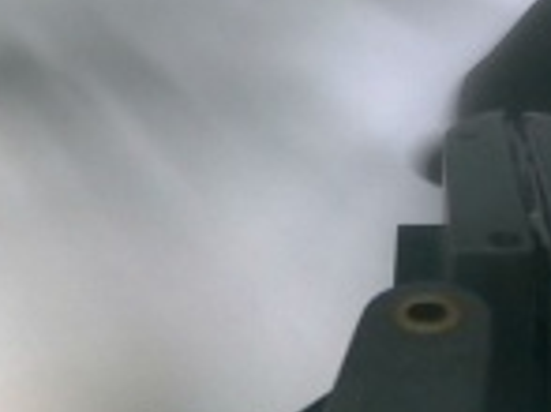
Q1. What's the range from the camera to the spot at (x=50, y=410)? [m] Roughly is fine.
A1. 0.20

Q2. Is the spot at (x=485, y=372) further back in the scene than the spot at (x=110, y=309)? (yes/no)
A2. No.

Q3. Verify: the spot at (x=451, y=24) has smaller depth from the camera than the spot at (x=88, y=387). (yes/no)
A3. No.

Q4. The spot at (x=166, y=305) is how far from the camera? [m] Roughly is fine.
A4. 0.21

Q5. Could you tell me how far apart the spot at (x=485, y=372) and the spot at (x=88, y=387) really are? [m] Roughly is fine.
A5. 0.15

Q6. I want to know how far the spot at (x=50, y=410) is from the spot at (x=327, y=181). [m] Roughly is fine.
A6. 0.08

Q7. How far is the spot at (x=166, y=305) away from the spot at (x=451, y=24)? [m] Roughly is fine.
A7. 0.12

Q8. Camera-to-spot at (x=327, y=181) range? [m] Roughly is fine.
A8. 0.22

